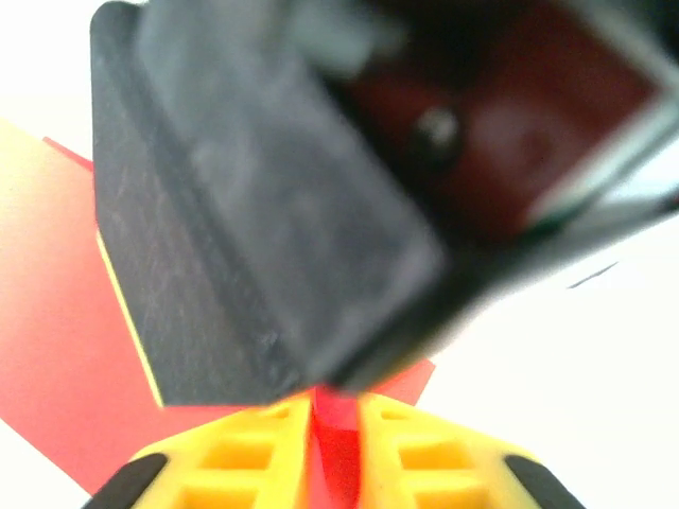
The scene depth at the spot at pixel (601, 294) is 5.7 inches.
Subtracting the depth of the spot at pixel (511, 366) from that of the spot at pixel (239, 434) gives -2.8 inches.
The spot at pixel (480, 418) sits 5.4 inches from the camera.
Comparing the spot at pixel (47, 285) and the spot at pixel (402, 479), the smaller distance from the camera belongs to the spot at pixel (402, 479).
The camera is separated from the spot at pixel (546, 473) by 2.3 inches.
